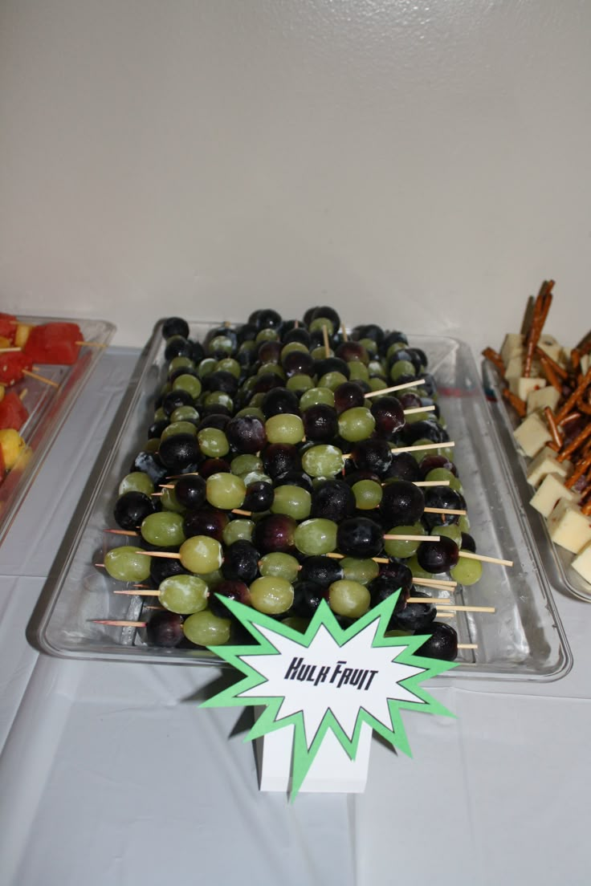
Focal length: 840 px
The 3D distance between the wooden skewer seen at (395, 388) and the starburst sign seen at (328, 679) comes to 23.3 centimeters.
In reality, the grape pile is 21.5 centimeters wide.
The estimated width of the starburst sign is 12.3 centimeters.
